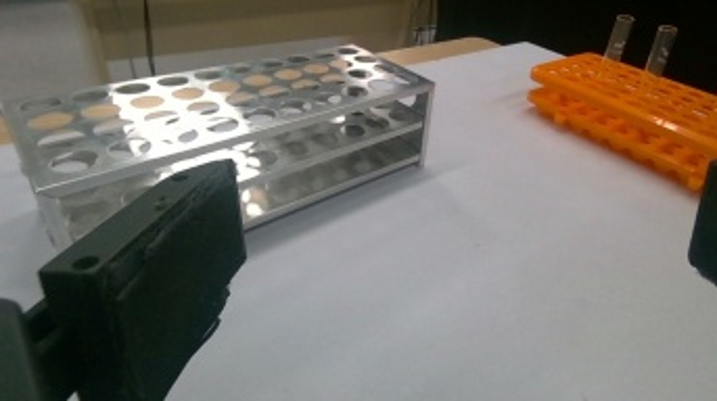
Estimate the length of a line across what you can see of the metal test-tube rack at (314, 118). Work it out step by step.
Actual size ~ 24.1 cm
Opposite edges: (31, 178), (429, 115)
Size in the image = sqrt((429 - 31)**2 + (178 - 115)**2) = 403 px
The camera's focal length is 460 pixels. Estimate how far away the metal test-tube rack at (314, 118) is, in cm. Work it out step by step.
Distance = focal length * actual size / size in the image = 460 * 24.1 / 403 = 27.5 cm
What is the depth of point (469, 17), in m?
1.574
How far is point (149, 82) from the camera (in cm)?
29.1
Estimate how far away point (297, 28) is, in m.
1.712
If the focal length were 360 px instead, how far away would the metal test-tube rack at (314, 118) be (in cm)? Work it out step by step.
Distance = focal length * actual size / size in the image = 360 * 24.1 / 403 = 21.5 cm
